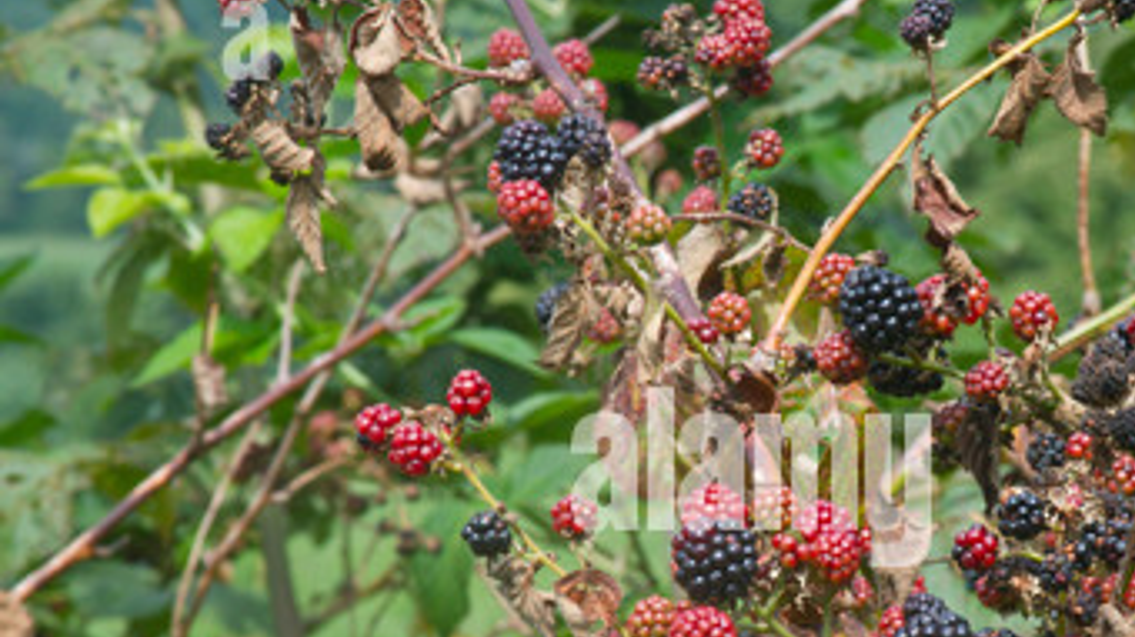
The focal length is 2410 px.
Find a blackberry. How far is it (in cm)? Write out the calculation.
Location: (879, 308)
Endpoints: (856, 268), (902, 345)
Span in the image = √((902 - 856)² + (345 - 268)²) = 90 px
Real span ≈ 1.9 cm
Distance from the camera = focal length · real span / span in the image = 2410 · 1.9 / 90 = 50.9 cm
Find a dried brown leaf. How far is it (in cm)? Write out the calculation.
Location: (1019, 98)
Endpoints: (1003, 141), (1036, 55)
Span in the image = √((1036 - 1003)² + (141 - 55)²) = 92 px
Real span ≈ 2.0 cm
Distance from the camera = focal length · real span / span in the image = 2410 · 2.0 / 92 = 52.4 cm
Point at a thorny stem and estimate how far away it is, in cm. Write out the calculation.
Location: (892, 168)
Endpoints: (766, 348), (1073, 11)
Span in the image = √((1073 - 766)² + (348 - 11)²) = 456 px
Real span ≈ 10.0 cm
Distance from the camera = focal length · real span / span in the image = 2410 · 10.0 / 456 = 52.9 cm
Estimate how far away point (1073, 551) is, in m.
0.516
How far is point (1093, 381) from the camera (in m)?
0.501
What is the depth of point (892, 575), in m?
0.528
